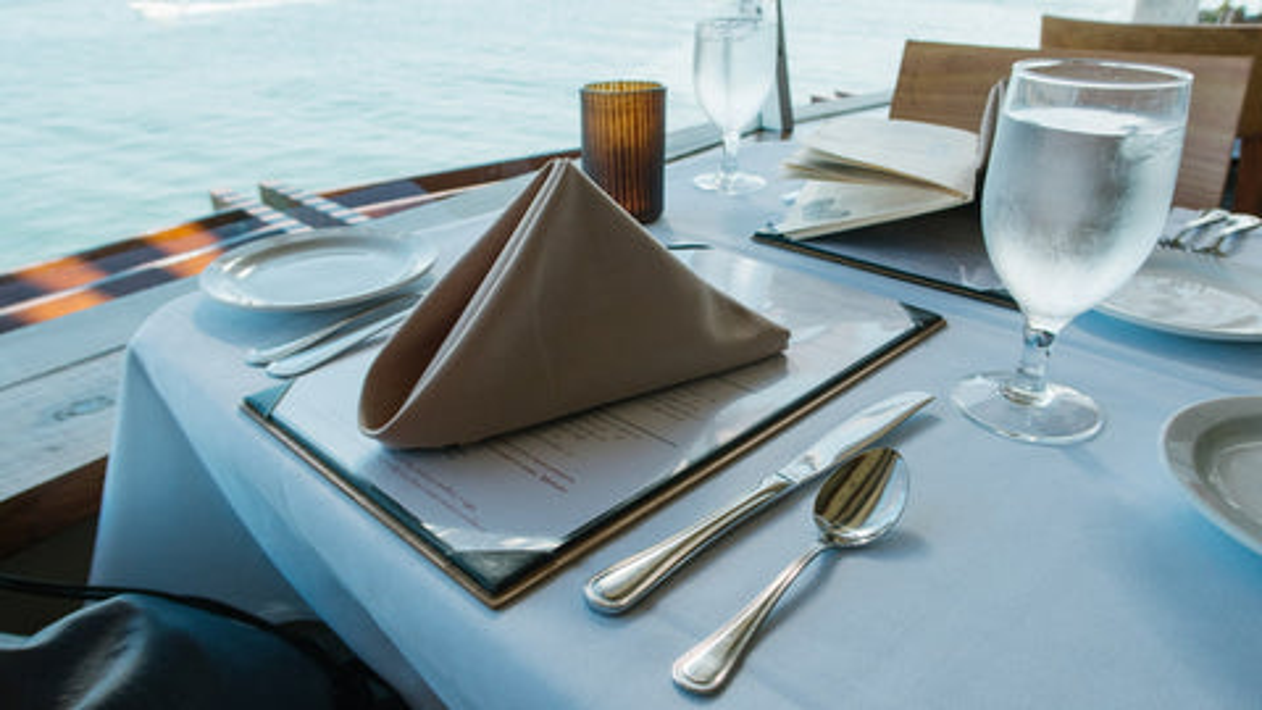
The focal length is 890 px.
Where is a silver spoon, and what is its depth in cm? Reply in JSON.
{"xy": [840, 527], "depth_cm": 35.2}
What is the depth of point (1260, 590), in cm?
33.1
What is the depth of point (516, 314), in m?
0.407
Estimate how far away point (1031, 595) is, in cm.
32.6
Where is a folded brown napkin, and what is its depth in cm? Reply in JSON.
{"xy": [550, 324], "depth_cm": 41.3}
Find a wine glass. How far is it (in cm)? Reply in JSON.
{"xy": [1071, 219], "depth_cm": 39.0}
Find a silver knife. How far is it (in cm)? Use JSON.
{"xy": [724, 519], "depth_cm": 35.2}
